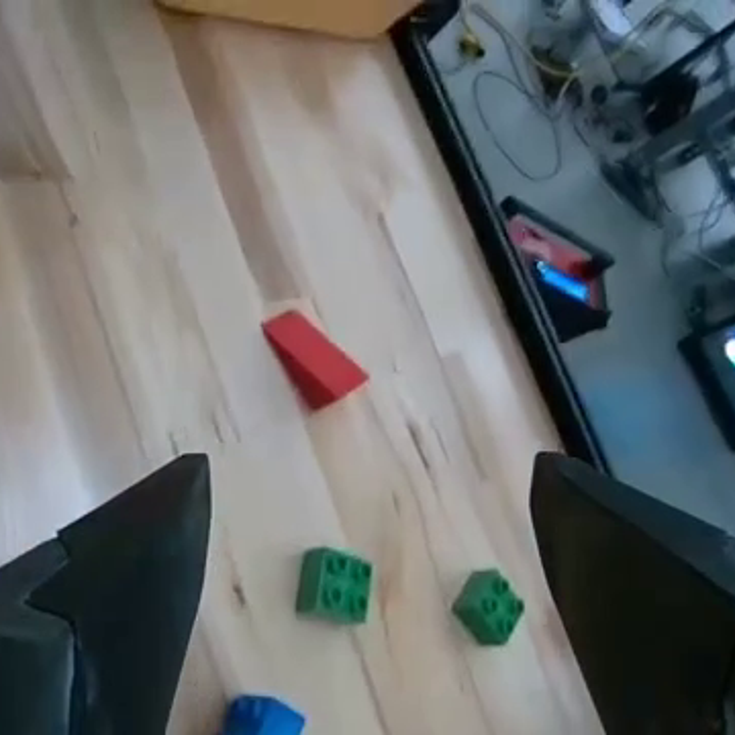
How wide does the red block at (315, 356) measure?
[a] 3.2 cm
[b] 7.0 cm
a
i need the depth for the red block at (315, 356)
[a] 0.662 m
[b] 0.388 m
b
